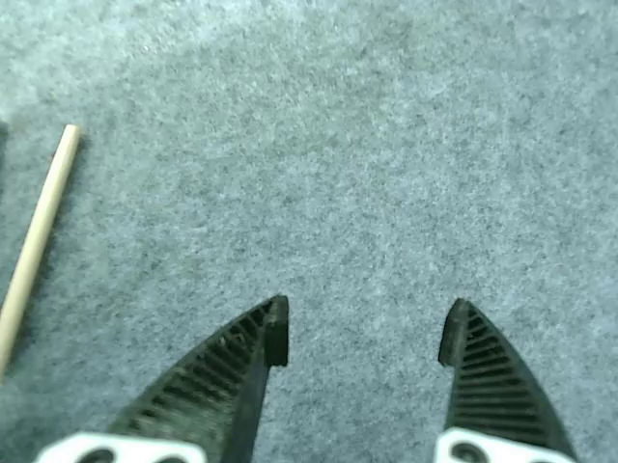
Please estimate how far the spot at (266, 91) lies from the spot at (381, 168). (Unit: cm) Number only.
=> 5.5
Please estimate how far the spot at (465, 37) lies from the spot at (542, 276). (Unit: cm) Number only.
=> 10.9
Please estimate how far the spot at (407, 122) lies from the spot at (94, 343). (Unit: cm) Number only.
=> 14.0
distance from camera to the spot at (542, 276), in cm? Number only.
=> 17.1
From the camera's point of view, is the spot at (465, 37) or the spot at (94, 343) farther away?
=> spot at (465, 37)
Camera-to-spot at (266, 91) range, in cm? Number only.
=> 17.1
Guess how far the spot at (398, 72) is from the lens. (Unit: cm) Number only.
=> 18.3
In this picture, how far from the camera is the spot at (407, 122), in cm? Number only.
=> 17.8
